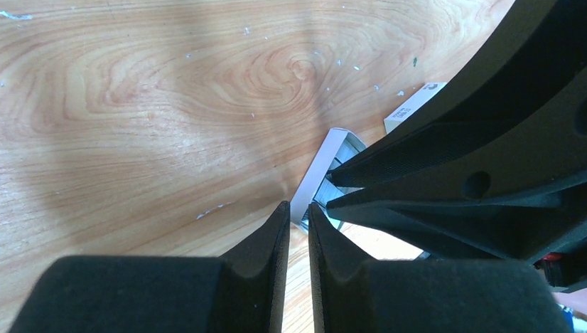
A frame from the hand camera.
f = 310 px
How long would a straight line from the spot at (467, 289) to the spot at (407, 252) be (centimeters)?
Approx. 22.9 centimeters.

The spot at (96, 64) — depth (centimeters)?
Approx. 10.1 centimeters.

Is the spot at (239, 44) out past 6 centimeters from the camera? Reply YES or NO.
YES.

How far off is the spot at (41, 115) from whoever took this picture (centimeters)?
Approx. 9.4 centimeters.

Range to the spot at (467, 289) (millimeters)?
Approx. 32 millimeters.

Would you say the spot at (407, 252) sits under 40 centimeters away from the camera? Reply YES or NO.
YES.

